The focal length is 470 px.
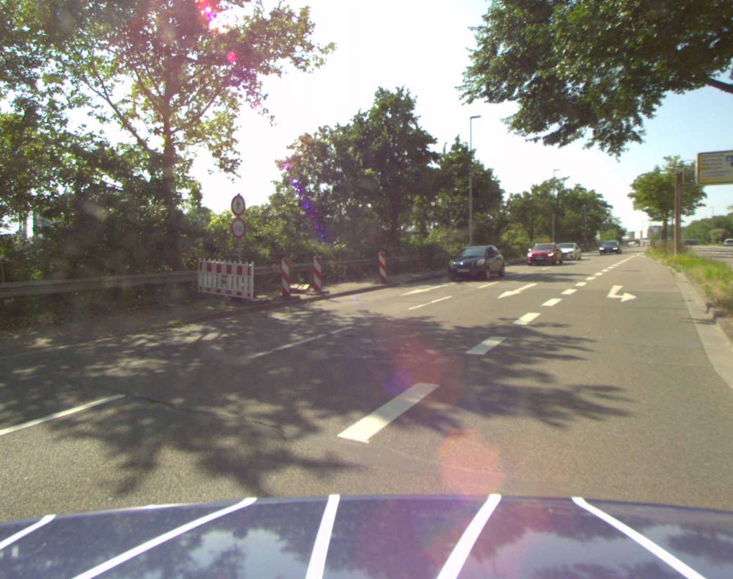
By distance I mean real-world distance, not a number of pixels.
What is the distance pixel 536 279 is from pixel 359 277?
7.71 m

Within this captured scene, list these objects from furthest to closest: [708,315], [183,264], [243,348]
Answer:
[183,264] → [708,315] → [243,348]

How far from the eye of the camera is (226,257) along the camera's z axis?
15.7 metres

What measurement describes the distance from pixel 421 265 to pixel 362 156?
674cm

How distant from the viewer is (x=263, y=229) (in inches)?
696

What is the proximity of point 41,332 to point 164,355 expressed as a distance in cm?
345

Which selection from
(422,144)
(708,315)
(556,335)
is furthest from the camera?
(422,144)

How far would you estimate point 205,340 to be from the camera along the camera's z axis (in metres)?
9.10

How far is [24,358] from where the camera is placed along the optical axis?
7566 millimetres

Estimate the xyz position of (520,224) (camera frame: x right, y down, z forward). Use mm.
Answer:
(18058, -7820, 57492)

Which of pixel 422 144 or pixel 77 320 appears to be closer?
pixel 77 320

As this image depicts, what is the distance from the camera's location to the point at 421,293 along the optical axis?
1693cm

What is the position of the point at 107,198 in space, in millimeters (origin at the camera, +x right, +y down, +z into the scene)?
(-6463, -2263, 11259)

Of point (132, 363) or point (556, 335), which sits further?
point (556, 335)

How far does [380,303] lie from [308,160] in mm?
12872

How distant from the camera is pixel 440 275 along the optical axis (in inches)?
950

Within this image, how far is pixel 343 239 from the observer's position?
23.5 metres

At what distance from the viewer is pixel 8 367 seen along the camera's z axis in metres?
7.04

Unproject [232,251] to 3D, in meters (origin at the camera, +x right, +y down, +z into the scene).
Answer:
(-5.03, -1.44, 17.36)

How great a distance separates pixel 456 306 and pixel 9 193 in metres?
11.8

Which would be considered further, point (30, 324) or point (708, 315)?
point (708, 315)

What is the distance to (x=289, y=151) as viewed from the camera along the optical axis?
80.7 ft

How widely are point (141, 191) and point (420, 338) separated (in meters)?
9.79
